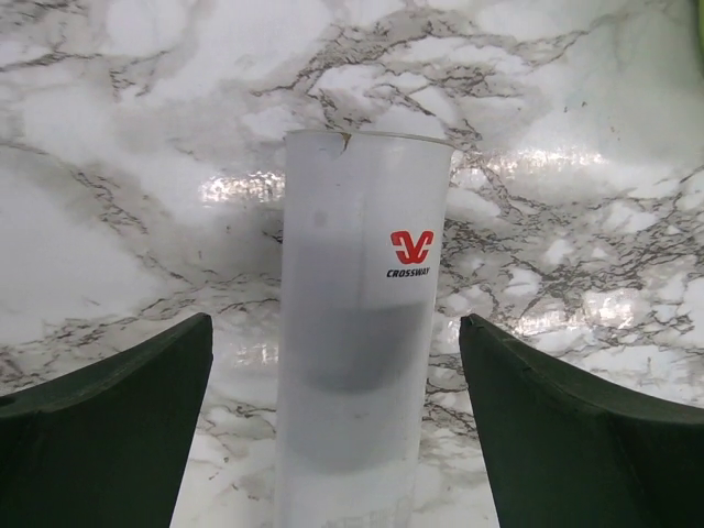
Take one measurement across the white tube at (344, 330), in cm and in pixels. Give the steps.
Real size ≈ 6.0 cm
Endpoints: (280, 328), (431, 333)
Size in the image = √((431 - 280)² + (333 - 328)²) = 151 px
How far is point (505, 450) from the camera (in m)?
0.106
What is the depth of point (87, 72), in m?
0.190
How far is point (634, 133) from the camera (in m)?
0.214
